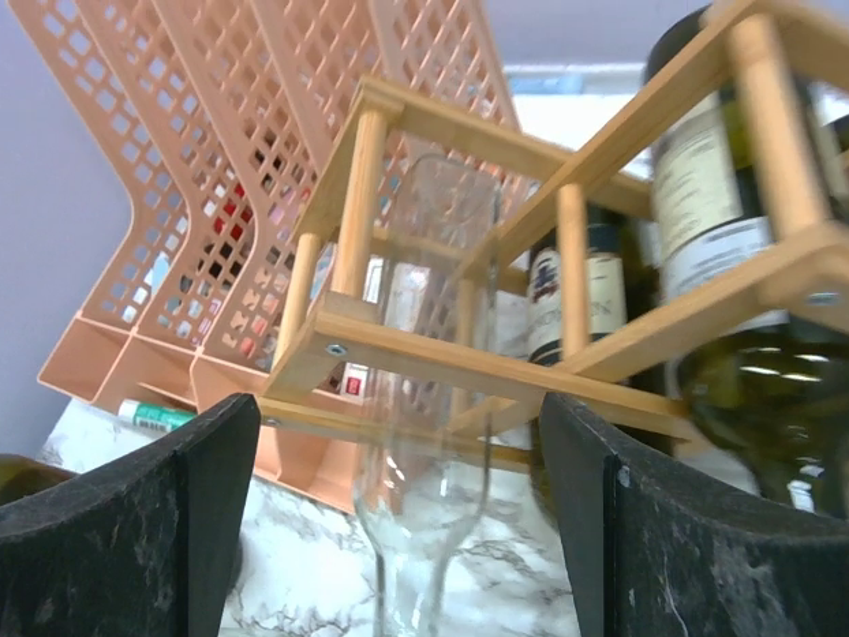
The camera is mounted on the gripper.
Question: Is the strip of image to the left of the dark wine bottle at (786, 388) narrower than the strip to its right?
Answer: no

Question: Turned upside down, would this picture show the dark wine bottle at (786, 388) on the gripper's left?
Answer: yes

